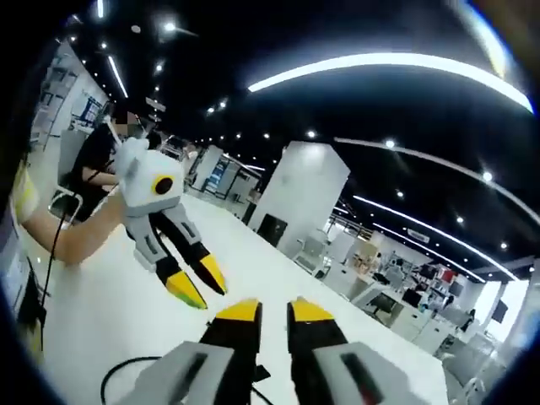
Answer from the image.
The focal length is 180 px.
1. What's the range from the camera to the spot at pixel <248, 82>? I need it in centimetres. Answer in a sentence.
Looking through the camera, the spot at pixel <248, 82> is about 240.7 centimetres away.
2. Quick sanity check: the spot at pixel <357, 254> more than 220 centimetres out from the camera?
yes
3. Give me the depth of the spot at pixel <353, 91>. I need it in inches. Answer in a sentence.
The spot at pixel <353, 91> has a depth from the camera of 69.9 inches.
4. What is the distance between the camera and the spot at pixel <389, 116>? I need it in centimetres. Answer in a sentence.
The camera is separated from the spot at pixel <389, 116> by 180.3 centimetres.
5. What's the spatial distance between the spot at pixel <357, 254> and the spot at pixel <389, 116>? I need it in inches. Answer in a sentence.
The Euclidean distance from the spot at pixel <357, 254> to the spot at pixel <389, 116> measures 89.1 inches.
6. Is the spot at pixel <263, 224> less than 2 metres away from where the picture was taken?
no
